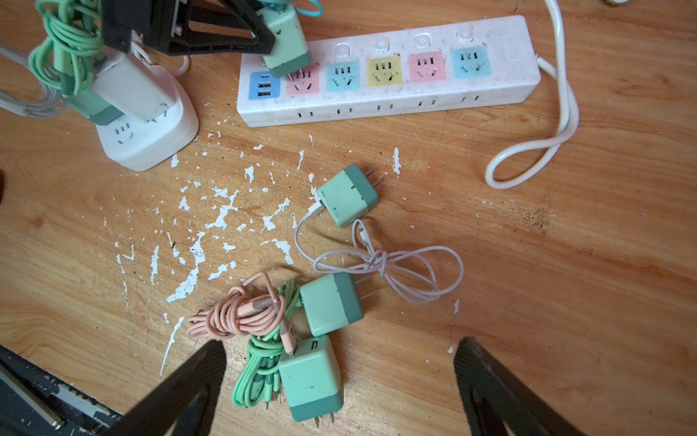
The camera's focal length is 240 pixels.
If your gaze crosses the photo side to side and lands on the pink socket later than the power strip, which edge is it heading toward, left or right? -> Left.
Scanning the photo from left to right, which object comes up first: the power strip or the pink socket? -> The pink socket.
